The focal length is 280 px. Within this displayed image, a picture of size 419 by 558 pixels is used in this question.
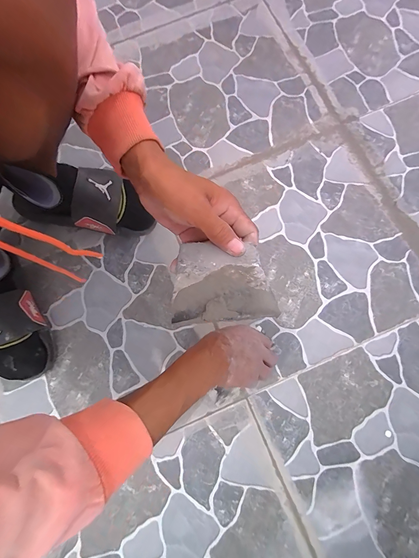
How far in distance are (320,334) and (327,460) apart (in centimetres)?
19.3

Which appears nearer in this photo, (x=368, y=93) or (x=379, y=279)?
(x=379, y=279)

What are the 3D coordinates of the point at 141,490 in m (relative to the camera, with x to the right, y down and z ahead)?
(-0.105, 0.330, 0.432)

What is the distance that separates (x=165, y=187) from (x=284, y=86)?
479mm

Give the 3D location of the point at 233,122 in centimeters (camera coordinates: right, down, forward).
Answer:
(5.0, -31.6, 56.9)

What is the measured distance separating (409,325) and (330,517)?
325mm

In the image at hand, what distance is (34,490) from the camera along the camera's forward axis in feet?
0.657

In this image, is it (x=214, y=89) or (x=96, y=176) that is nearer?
(x=96, y=176)

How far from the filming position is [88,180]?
18.92 inches

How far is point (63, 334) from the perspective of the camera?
503mm

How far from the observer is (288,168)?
540mm

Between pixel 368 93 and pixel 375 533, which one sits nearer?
pixel 375 533

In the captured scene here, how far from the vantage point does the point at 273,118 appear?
56.0 cm

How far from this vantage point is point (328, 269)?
1.609ft

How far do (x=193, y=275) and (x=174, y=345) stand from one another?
0.252 metres

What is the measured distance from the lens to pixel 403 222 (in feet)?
1.639

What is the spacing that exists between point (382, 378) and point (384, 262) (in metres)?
0.200

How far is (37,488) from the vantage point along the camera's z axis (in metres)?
0.201

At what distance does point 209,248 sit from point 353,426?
1.244 ft

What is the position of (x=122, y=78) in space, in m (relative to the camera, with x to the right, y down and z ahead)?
(-0.079, -0.182, 0.262)

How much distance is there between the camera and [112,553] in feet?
1.357
